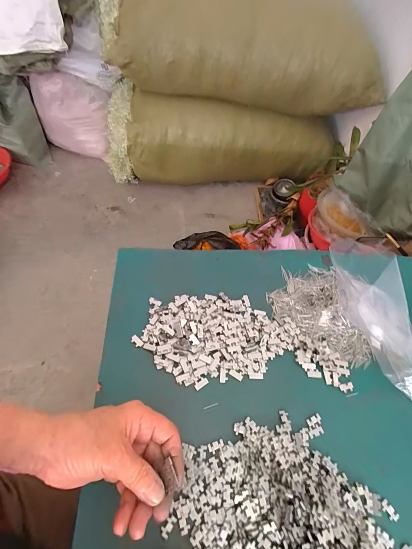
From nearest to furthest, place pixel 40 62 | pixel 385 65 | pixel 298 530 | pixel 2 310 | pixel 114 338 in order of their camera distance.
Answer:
pixel 298 530 < pixel 114 338 < pixel 385 65 < pixel 2 310 < pixel 40 62

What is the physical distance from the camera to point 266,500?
27.7 cm

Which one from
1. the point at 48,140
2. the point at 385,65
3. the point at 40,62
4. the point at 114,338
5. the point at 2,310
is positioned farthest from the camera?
the point at 48,140

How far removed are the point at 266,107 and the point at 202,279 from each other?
1.025m

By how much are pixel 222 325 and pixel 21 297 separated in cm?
108.4

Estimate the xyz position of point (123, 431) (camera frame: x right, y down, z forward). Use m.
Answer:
(-0.073, 0.140, 0.247)

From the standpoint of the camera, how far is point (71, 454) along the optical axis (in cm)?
22.9

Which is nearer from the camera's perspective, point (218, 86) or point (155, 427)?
point (155, 427)

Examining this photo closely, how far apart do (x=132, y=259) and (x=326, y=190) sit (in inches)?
34.76

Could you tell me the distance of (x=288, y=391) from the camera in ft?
1.137

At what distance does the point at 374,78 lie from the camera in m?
0.996

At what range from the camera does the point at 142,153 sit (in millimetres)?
1268

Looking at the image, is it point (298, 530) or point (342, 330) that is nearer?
point (298, 530)

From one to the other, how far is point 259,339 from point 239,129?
3.769 feet

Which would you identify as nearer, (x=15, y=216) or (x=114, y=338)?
(x=114, y=338)

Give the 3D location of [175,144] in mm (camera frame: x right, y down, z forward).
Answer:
(-145, -623, 1328)

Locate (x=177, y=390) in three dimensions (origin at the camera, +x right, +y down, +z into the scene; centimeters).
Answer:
(-3.5, 14.0, 33.8)

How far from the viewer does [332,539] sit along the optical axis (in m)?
0.257

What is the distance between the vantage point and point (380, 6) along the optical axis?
0.852m

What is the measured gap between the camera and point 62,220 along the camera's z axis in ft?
4.420

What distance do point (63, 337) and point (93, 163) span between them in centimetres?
99.4

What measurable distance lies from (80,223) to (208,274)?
1113mm

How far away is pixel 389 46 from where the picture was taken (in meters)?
0.901
